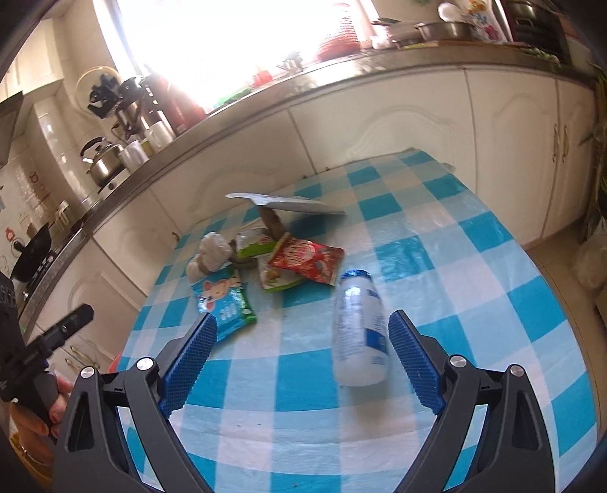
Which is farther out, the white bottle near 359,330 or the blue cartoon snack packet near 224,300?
blue cartoon snack packet

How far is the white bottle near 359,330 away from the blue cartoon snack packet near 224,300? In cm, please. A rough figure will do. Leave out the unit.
18

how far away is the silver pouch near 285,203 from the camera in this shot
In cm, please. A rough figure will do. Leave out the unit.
28

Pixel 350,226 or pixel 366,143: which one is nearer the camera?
pixel 350,226

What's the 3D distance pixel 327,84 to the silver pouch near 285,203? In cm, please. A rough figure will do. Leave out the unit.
26

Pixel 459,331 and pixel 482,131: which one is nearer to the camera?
pixel 459,331

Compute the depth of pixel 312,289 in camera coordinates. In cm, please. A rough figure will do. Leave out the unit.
25

